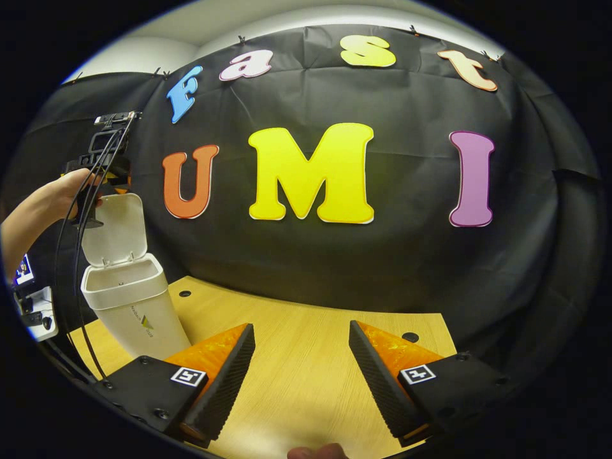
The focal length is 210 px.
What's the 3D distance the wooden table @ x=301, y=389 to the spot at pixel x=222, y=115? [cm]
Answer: 92.9
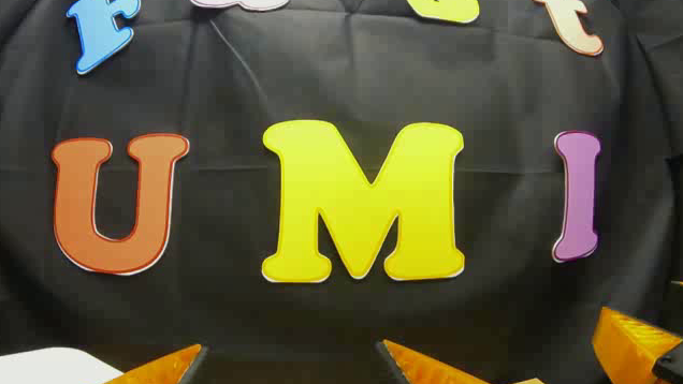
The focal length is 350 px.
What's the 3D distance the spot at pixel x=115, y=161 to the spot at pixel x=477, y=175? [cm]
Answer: 63.9
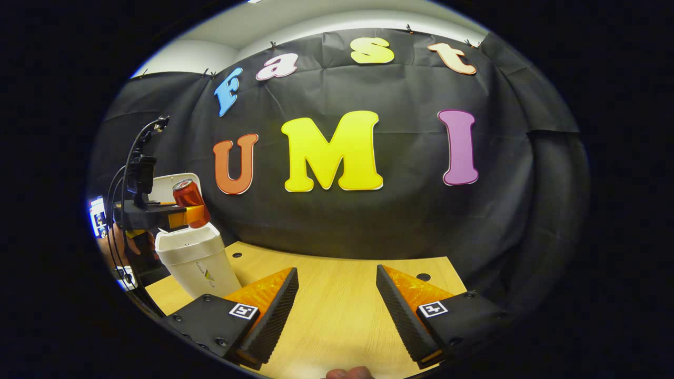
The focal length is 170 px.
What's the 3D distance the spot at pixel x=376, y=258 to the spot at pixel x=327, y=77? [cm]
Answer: 85.7
